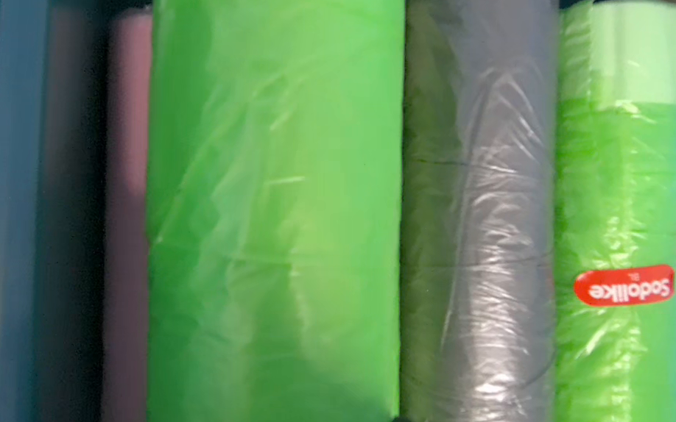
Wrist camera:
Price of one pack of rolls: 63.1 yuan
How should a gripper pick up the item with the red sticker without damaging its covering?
Grip it gently around its sides so the thin plastic wrap does not tear.
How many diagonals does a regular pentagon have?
A regular pentagon has five diagonals.
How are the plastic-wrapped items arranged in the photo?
Side by side in a row
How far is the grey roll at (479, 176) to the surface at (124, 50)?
91 mm
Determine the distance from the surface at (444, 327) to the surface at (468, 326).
6 mm
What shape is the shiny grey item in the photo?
It is a long cylinder.
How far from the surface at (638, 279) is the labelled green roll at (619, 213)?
17 mm
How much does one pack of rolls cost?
One pack of rolls costs 63.1 yuan.
